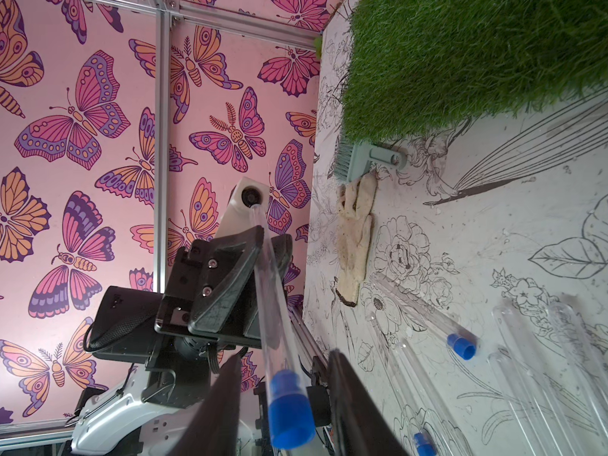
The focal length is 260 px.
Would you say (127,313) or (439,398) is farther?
(439,398)

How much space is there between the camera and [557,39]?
17.2 centimetres

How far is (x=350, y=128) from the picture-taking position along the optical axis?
408mm

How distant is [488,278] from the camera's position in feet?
0.795

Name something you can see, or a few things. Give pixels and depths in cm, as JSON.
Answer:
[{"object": "stopper", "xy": [290, 410], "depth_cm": 9.0}]

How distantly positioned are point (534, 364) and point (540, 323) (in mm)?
29

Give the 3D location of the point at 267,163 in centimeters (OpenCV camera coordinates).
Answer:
(-10.7, -17.5, 72.9)

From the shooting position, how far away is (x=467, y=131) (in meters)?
0.264

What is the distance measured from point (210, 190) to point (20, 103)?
1.498 feet

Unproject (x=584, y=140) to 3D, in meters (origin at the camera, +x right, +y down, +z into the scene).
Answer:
(0.186, -0.055, 0.184)

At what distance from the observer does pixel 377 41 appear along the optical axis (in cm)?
33.9

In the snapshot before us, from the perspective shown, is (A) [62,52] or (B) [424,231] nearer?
(B) [424,231]

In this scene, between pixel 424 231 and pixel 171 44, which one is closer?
pixel 424 231

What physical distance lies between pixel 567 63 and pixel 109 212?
0.813 m

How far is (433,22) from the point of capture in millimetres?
256

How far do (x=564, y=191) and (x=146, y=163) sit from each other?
0.752 metres

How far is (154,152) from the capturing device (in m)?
0.615

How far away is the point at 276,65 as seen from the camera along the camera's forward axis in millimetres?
700
